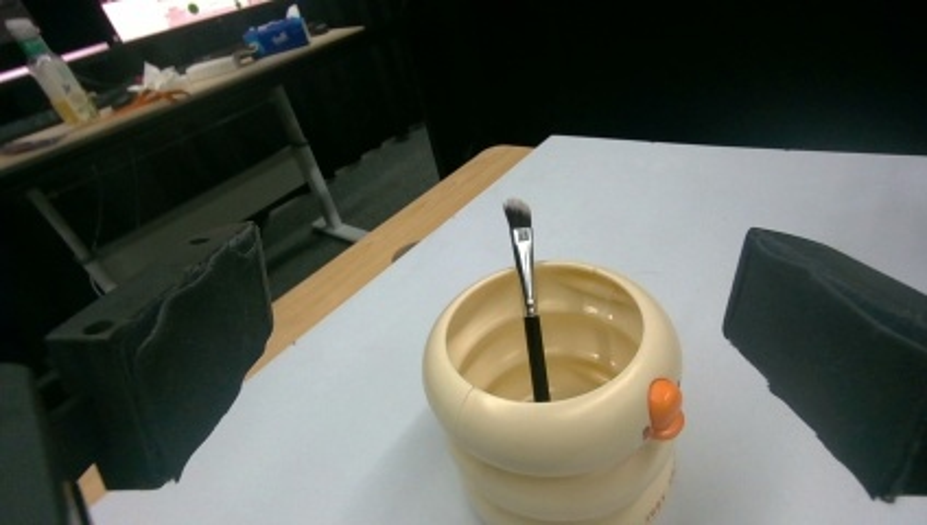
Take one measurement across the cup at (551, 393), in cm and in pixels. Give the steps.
Actual span ≈ 9.1 cm
Edges: (427, 393), (681, 393)
Span in pixels = 681 − 427 = 254 px
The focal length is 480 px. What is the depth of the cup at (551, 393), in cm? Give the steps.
Depth = focal length × actual span / span in pixels = 480 × 9.1 / 254 = 17.2 cm
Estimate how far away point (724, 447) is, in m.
0.232
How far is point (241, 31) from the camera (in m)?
1.519
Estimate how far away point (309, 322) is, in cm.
42.1
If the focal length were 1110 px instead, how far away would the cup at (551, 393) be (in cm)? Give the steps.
Depth = focal length × actual span / span in pixels = 1110 × 9.1 / 254 = 39.8 cm
